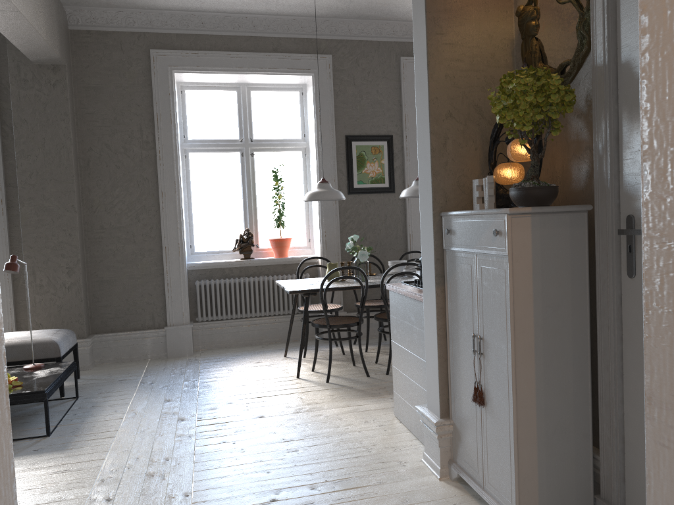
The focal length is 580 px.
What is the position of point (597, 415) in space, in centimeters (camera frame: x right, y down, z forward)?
(97, 67, 239)

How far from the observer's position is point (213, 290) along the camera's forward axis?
233 inches

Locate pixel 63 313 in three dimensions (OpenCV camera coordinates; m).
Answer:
(-2.71, 0.56, 5.30)

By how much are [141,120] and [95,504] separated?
386cm

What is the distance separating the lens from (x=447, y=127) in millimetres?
2776

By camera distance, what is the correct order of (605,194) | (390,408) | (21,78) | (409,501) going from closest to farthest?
1. (605,194)
2. (409,501)
3. (390,408)
4. (21,78)

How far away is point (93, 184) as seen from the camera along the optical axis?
18.0ft

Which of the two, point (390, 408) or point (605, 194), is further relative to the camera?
point (390, 408)

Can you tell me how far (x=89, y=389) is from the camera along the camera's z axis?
469 cm

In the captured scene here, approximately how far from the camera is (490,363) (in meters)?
2.39

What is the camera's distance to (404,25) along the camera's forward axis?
610cm

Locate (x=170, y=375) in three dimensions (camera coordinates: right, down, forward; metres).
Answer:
(-1.65, 1.06, 5.04)

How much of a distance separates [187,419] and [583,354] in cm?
265

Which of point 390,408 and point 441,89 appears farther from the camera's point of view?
point 390,408

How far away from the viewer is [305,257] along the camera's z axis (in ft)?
20.4

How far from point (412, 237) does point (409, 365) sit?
3.02 meters

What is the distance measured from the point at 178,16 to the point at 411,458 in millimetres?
4617

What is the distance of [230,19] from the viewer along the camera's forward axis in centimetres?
568

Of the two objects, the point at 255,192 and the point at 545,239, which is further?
the point at 255,192

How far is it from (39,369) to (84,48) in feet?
9.90

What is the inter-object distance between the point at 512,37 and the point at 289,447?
2486mm

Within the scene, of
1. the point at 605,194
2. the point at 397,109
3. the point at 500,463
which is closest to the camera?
the point at 605,194

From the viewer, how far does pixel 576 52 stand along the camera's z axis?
2.35m
